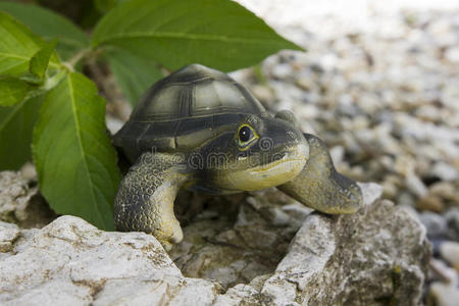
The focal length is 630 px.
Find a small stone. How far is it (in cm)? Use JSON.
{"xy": [430, 204], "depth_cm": 58.2}
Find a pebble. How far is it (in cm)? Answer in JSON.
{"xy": [434, 223], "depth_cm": 56.5}
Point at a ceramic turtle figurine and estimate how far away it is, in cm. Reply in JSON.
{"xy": [217, 152], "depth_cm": 32.7}
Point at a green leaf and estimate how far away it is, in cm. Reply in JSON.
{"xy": [75, 153], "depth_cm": 36.5}
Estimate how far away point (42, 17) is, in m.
0.497
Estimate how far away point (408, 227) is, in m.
0.403
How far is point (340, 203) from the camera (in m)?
0.361
